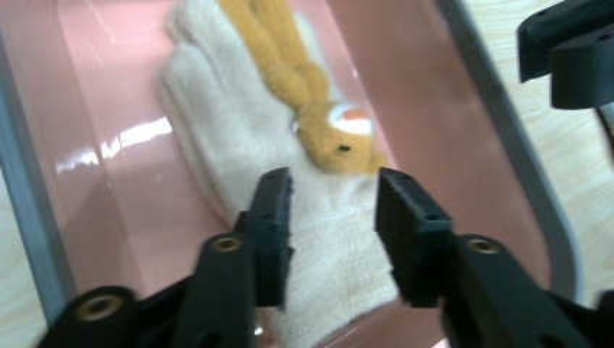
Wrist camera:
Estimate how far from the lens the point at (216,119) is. 0.146 m
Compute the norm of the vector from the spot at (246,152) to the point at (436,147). 0.120 m
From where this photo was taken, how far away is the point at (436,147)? 0.195 m
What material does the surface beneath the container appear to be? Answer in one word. Wood
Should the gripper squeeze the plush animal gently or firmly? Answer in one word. Gently
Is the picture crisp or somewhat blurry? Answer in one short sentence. The picture is somewhat soft and blurry.
